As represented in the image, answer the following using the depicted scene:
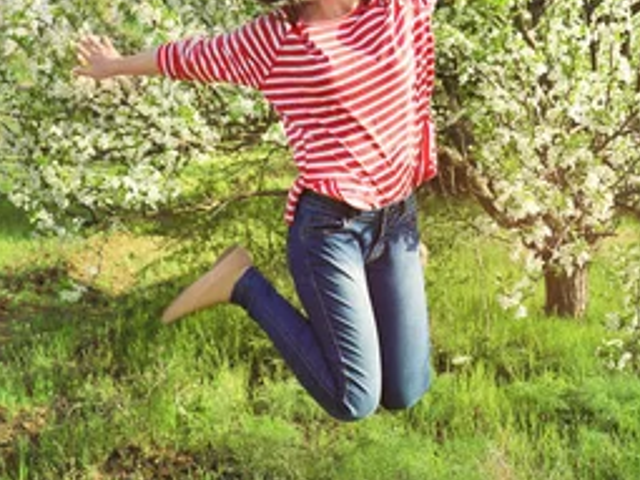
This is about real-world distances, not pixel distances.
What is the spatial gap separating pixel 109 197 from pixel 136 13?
1007 millimetres

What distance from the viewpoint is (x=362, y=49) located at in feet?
11.0

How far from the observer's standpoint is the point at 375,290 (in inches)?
144

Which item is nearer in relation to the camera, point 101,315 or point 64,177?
point 64,177

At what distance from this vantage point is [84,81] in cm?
515

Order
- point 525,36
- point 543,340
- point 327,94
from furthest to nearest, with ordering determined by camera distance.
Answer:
point 543,340
point 525,36
point 327,94

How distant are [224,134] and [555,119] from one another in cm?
205

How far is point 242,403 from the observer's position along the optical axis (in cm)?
590

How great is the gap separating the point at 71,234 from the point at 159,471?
1.48 meters

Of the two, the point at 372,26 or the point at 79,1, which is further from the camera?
the point at 79,1

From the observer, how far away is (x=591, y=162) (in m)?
4.48

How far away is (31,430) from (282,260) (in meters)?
2.17

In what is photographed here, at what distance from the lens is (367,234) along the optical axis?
3536 mm

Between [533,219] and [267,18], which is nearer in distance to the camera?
[267,18]

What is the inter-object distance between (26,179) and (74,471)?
1659 mm

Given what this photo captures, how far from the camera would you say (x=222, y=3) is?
5.76 meters

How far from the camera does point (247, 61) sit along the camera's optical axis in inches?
138

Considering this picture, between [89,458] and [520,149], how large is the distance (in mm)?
2948

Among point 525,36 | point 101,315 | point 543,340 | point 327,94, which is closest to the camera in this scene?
point 327,94

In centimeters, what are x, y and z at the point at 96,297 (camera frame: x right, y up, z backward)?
(-211, -53, -873)

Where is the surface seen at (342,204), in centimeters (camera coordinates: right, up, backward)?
(9, 14, -348)

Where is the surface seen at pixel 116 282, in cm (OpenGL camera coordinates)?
(-203, -41, -921)

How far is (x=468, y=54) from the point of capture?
4.78 m
